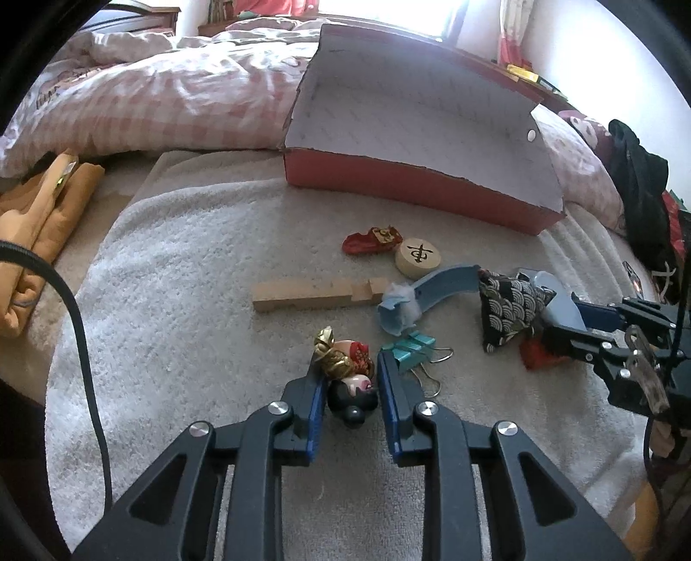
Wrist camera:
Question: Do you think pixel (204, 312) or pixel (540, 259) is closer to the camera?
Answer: pixel (204, 312)

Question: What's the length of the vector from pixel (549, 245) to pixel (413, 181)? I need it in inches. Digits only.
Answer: 7.6

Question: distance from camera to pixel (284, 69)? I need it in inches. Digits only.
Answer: 9.2

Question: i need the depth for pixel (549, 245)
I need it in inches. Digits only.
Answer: 9.6

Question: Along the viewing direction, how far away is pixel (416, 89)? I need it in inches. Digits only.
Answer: 9.7

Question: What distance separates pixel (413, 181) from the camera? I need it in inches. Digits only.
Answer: 7.6

